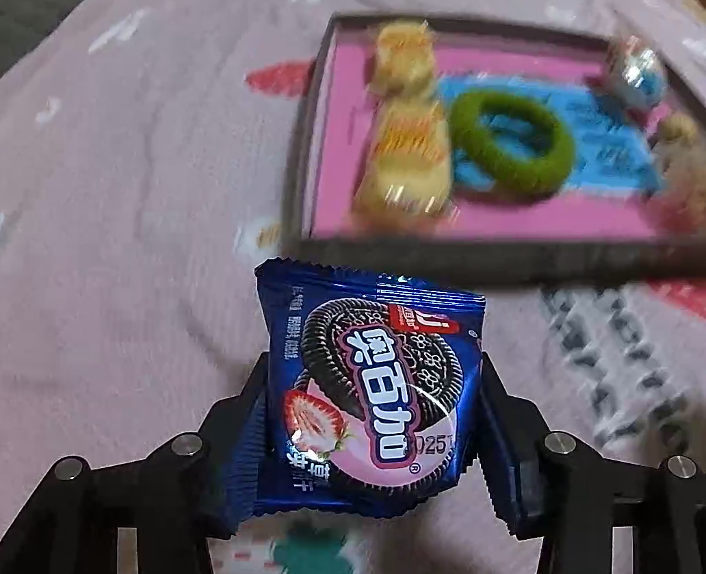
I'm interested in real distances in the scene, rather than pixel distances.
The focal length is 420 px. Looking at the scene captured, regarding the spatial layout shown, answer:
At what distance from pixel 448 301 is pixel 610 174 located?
7.52 inches

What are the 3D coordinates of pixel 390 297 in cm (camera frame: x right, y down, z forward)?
(0.9, 0.3, 10.7)

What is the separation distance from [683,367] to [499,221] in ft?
0.400

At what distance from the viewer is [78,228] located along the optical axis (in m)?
0.203

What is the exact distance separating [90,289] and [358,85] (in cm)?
21.3

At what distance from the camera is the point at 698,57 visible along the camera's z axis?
32.2 cm

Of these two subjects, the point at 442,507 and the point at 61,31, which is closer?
the point at 442,507

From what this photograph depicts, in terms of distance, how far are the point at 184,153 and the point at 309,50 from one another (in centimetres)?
14.2

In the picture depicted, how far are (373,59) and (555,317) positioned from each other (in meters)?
0.229

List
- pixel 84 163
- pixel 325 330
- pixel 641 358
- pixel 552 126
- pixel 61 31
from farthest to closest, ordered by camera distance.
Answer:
1. pixel 61 31
2. pixel 84 163
3. pixel 552 126
4. pixel 641 358
5. pixel 325 330

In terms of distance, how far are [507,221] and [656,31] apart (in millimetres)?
422

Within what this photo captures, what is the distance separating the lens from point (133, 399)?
0.154 metres

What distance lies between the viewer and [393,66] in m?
0.246

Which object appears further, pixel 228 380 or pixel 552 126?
pixel 552 126

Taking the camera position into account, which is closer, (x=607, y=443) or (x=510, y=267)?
(x=607, y=443)

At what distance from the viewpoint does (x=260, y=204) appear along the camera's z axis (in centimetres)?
21.5

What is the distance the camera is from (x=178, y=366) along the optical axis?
0.537 feet

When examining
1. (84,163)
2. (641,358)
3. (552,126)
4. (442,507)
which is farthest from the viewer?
(84,163)

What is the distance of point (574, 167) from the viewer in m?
0.224

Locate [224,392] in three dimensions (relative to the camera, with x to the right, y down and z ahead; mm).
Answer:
(-51, 42, 159)

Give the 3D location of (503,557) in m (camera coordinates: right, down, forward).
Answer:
(0.050, 0.097, 0.120)

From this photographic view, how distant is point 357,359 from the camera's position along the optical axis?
0.097 metres

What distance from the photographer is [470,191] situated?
215 mm
